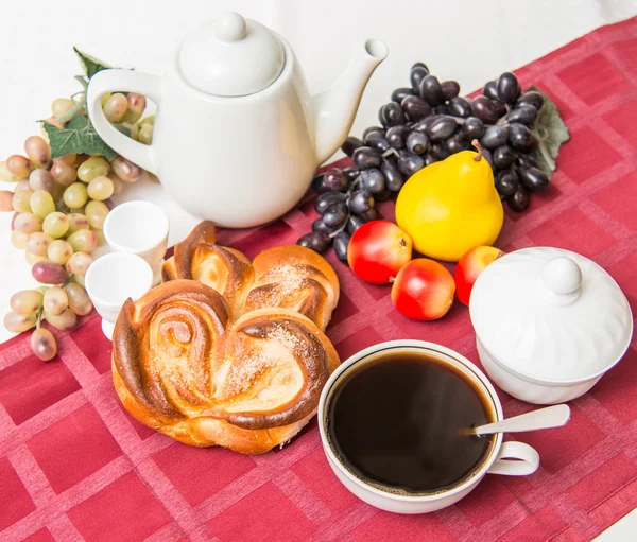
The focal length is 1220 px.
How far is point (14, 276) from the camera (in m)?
0.867
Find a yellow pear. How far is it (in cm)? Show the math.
Location: (451, 206)
Edges: (414, 247), (488, 163)
Apparent size = sqrt((488 - 414)**2 + (247 - 163)**2) = 112 px
Real size ~ 7.5 cm
Distance from the camera = focal length * real size / apparent size = 1220 * 7.5 / 112 = 81.7 cm
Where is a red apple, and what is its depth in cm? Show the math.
Location: (378, 251)
Edges: (354, 273), (403, 231)
Apparent size = sqrt((403 - 354)**2 + (273 - 231)**2) = 65 px
Real size ~ 4.4 cm
Distance from the camera = focal length * real size / apparent size = 1220 * 4.4 / 65 = 82.6 cm
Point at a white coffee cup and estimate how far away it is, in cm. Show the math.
Location: (437, 497)
Edges: (321, 400), (535, 470)
Apparent size = sqrt((535 - 321)**2 + (470 - 400)**2) = 225 px
Real size ~ 13.1 cm
Distance from the camera = focal length * real size / apparent size = 1220 * 13.1 / 225 = 71.0 cm
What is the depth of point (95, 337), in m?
0.825
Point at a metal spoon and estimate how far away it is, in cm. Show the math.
Location: (527, 421)
Edges: (465, 433), (569, 413)
Apparent size = sqrt((569 - 465)**2 + (433 - 413)**2) = 106 px
Real size ~ 6.1 cm
Distance from the camera = focal length * real size / apparent size = 1220 * 6.1 / 106 = 70.2 cm
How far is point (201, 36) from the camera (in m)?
0.783
